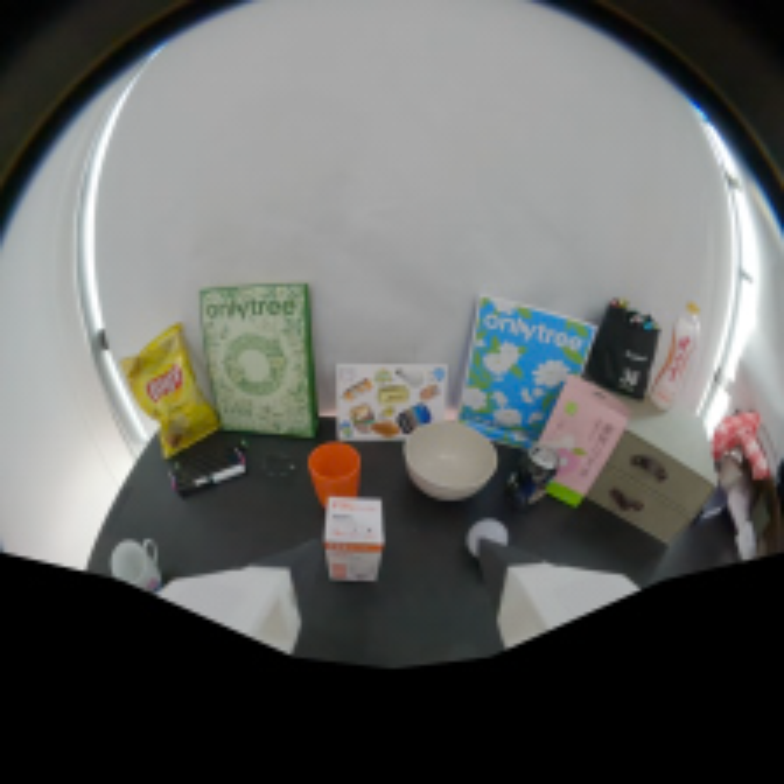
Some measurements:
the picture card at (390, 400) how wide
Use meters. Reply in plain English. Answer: The width of the picture card at (390, 400) is 0.143 meters.
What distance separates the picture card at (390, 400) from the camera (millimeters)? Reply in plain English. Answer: The picture card at (390, 400) lies at roughly 575 millimeters from the camera.
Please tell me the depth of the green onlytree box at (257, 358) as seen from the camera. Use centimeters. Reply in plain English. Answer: Relative to the camera, the green onlytree box at (257, 358) sits at a depth of 50.0 centimeters.
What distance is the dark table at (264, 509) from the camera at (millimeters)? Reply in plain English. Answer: Along the camera's viewing axis, the dark table at (264, 509) is 434 millimeters out.
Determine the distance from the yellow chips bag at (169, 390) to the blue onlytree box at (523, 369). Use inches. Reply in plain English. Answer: The real-world distance between the yellow chips bag at (169, 390) and the blue onlytree box at (523, 369) is approximately 25.8 inches.
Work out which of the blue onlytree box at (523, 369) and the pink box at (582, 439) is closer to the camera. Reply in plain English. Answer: Between the blue onlytree box at (523, 369) and the pink box at (582, 439), the lens is nearest to the pink box.
